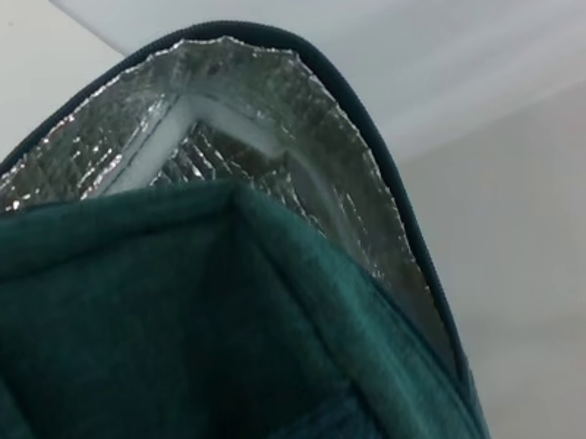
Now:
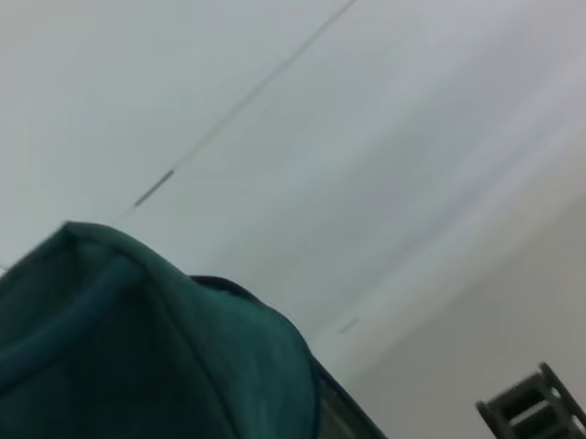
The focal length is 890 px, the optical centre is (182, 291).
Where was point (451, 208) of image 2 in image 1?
[516, 34]
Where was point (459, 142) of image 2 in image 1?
out of view
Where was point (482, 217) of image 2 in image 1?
[541, 53]
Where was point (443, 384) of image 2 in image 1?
[432, 218]
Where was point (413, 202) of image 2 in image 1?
[481, 16]
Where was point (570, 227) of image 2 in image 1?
out of view
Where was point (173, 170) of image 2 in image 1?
out of view
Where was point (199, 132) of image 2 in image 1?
out of view
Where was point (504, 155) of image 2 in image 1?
out of view
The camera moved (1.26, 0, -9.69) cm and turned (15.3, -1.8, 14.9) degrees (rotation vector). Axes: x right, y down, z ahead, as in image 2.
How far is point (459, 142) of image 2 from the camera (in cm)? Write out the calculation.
In image 1: out of view, so can't triangulate
Depth by eye ≈ 104.3 cm
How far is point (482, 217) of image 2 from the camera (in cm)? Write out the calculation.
In image 1: (541, 53)
Lens distortion: small
Corrected for the turn = (541, 53) rotated by (-15.3, 1.8, -14.9) degrees = (515, 208)
Disparity in x = 515 − 482 = 33 px
Pixels from centre = 515 − 182 = 333 px
Depth = (focal length × move right − pixels from centre × move ahead) / disparity = (890 × 1.26 − 333 × (-9.69)) / 33 = (1121.4 − (-3226.77)) / 33 = 4348.17 / 33 = 131.8 cm
